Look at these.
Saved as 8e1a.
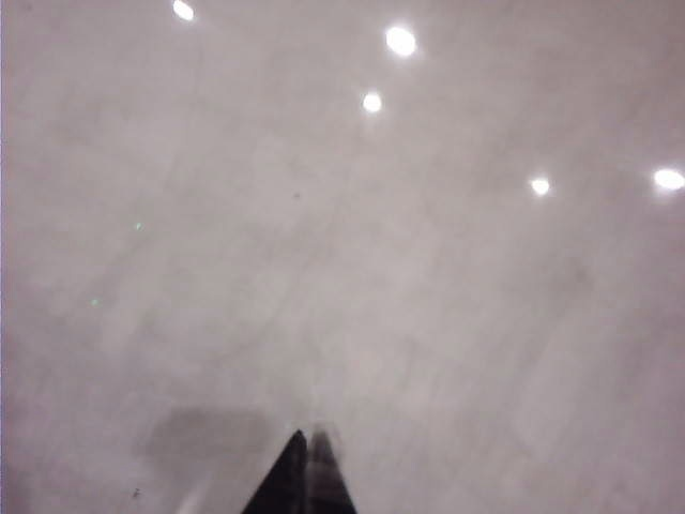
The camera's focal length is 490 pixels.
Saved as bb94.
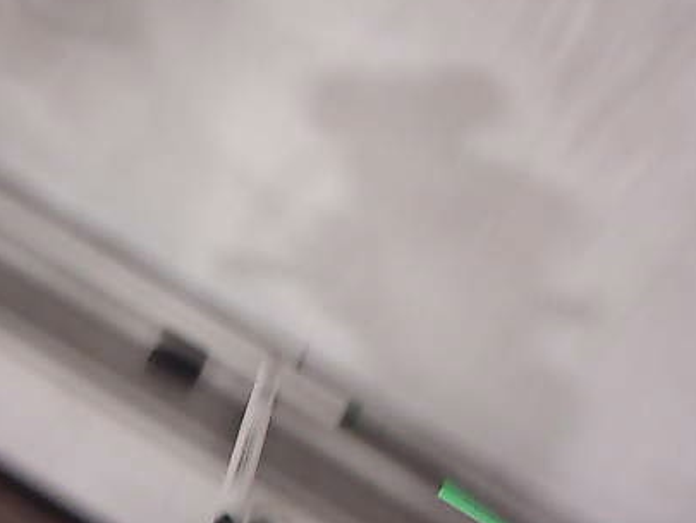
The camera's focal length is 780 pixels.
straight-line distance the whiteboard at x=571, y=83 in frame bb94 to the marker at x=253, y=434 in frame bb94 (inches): 9.8
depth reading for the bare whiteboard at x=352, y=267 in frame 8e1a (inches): 12.4
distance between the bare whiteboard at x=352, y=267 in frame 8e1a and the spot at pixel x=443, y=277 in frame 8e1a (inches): 2.3
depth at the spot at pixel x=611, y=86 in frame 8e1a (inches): 11.7
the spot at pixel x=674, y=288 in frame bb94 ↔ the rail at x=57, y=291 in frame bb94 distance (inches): 13.6
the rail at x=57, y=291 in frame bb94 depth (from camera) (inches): 18.8
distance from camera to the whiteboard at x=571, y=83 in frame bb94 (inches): 12.7
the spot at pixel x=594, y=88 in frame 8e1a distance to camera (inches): 11.7
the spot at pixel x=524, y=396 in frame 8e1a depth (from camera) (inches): 12.8
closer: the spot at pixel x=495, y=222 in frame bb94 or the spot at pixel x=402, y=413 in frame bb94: spot at pixel x=495, y=222 in frame bb94
